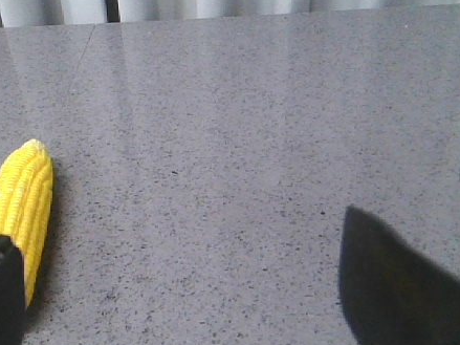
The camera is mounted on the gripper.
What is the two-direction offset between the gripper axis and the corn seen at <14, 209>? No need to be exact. Left 11 cm and down 10 cm.
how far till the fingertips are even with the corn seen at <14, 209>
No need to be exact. Approx. 21 cm.
